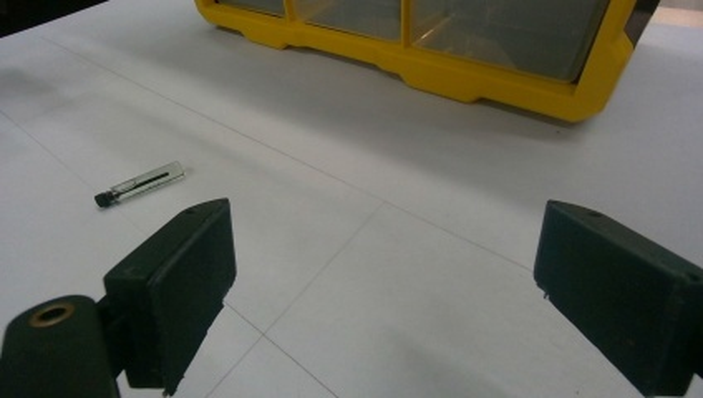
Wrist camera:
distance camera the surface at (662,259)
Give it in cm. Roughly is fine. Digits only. 7
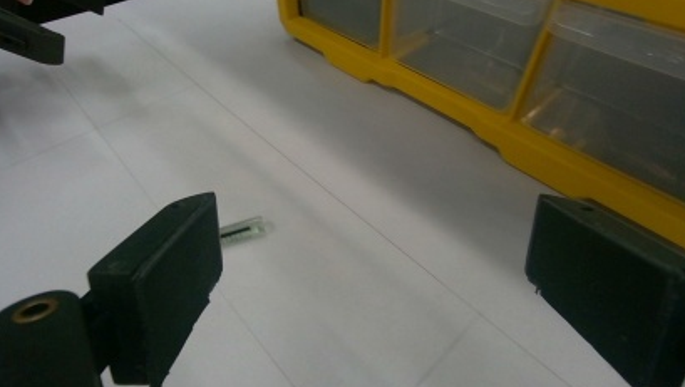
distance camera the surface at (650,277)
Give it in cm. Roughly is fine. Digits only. 6
